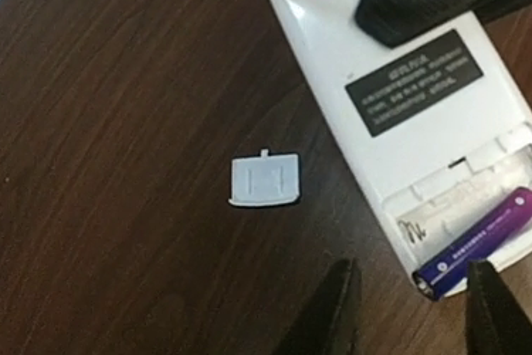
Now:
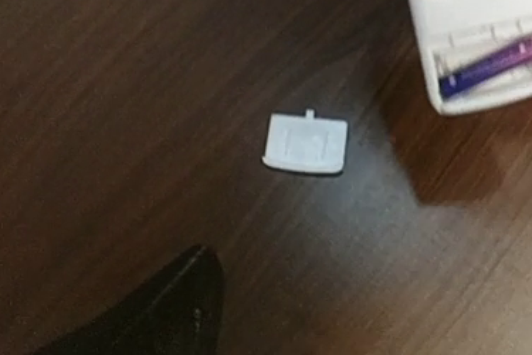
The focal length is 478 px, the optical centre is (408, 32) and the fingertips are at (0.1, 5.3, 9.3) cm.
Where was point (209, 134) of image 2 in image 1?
[185, 185]
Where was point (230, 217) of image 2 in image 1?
[212, 257]
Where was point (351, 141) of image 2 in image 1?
[304, 171]
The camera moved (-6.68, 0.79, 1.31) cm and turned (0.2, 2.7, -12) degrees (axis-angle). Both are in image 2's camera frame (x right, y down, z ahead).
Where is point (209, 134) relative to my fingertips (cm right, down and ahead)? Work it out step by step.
In image 1: (185, 185)
Lens distortion: too large to triangulate
Depth by eye: about 28.7 cm
Right of the camera: about -12.9 cm
Down from the camera: about 6.6 cm
From the fingertips = (right, down, depth) - fingertips = (-12.9, 6.6, 28.7) - (0.1, 5.3, 9.3) = (-13.0, 1.3, 19.4) cm
If I closed now, would that point be between the fingertips? no
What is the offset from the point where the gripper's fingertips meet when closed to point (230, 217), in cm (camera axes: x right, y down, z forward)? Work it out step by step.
In image 1: (212, 257)
Lens distortion: too large to triangulate
Depth by eye: about 26.1 cm
Right of the camera: about -10.8 cm
Down from the camera: about 11.2 cm
From the fingertips = (right, down, depth) - fingertips = (-10.8, 11.2, 26.1) - (0.1, 5.3, 9.3) = (-10.9, 5.9, 16.8) cm
If I closed now, would that point be between the fingertips? no
